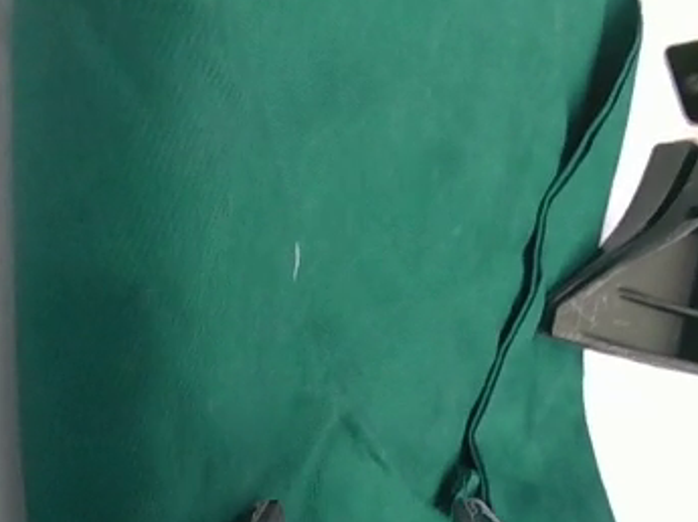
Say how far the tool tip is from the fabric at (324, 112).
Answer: Around 2.9 in, I'd say.
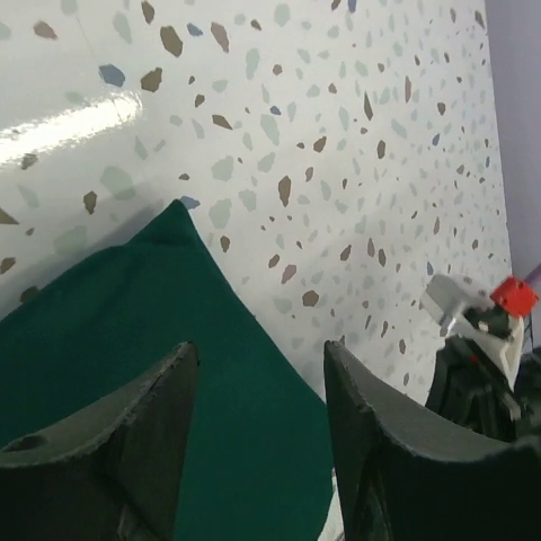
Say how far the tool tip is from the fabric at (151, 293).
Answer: Around 4.7 in, I'd say.
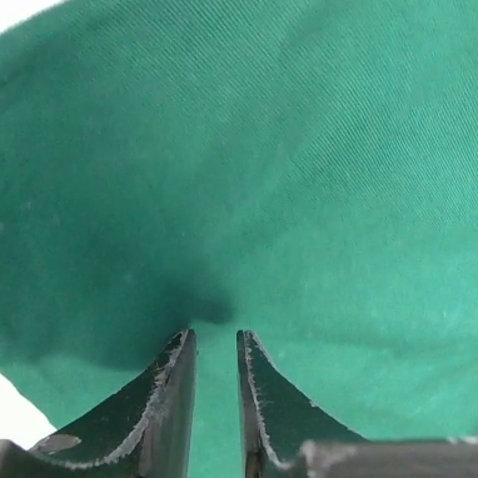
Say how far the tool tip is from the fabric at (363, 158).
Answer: Around 2.6 in, I'd say.
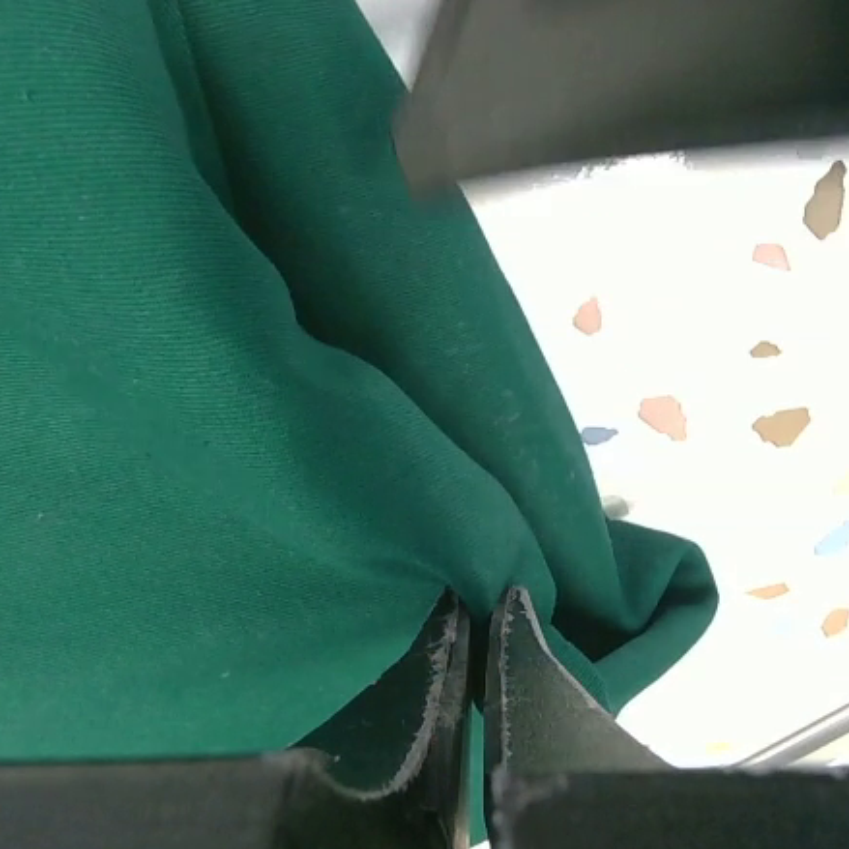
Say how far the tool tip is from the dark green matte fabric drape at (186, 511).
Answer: Around 2.4 in, I'd say.
